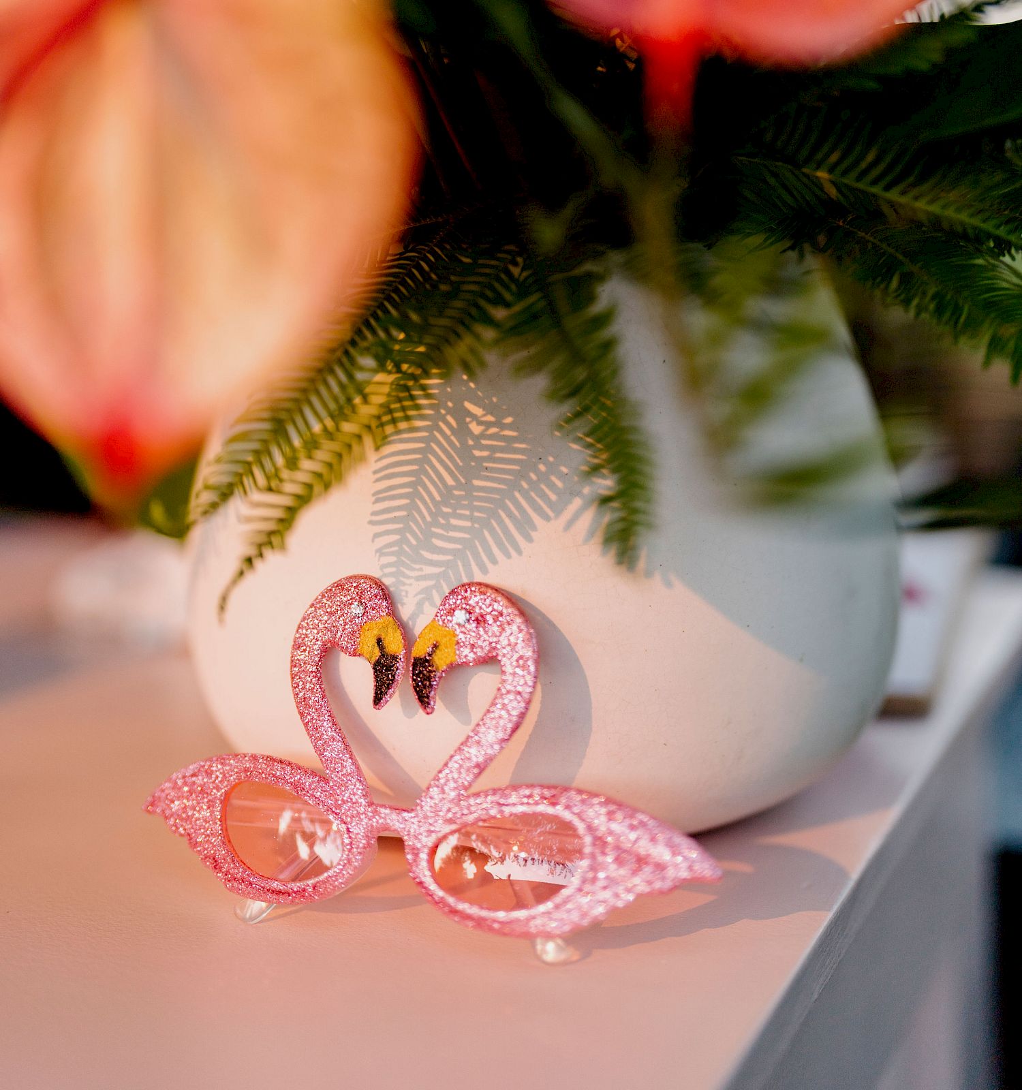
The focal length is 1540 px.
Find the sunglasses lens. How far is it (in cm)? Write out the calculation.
Position in the image: (508, 861)
Opposite edges: (432, 872), (582, 850)
Size in the image = √((582 − 432)² + (872 − 850)²) = 152 px
Actual size ≈ 4.5 cm
Depth = focal length × actual size / size in the image = 1540 × 4.5 / 152 = 45.6 cm
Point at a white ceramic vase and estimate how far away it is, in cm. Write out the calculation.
Position in the image: (609, 639)
Opposite edges: (190, 606), (892, 590)
Size in the image = √((892 − 190)² + (606 − 590)²) = 702 px
Actual size ≈ 20.7 cm
Depth = focal length × actual size / size in the image = 1540 × 20.7 / 702 = 45.4 cm
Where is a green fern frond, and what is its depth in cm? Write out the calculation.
Position in the image: (353, 361)
Opposite edges: (192, 507), (505, 245)
Size in the image = √((505 − 192)² + (507 − 245)²) = 408 px
Actual size ≈ 10.9 cm
Depth = focal length × actual size / size in the image = 1540 × 10.9 / 408 = 41.1 cm
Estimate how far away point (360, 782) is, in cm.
45.9
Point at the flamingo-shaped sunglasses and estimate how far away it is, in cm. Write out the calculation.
Position in the image: (447, 828)
Opposite edges: (172, 776), (717, 868)
Size in the image = √((717 − 172)² + (868 − 776)²) = 553 px
Actual size ≈ 16.2 cm
Depth = focal length × actual size / size in the image = 1540 × 16.2 / 553 = 45.1 cm
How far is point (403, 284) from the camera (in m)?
0.41
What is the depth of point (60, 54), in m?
0.28
